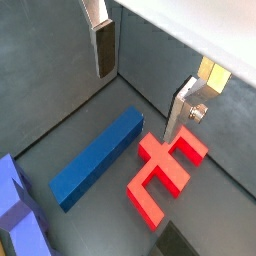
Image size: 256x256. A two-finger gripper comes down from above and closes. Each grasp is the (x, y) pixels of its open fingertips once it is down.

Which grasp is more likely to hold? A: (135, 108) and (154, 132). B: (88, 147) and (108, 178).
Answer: B

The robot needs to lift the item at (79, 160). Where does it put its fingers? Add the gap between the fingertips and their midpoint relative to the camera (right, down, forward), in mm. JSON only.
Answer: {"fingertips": [[82, 146], [111, 182]], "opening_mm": 87, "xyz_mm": [-56, 51, 309]}

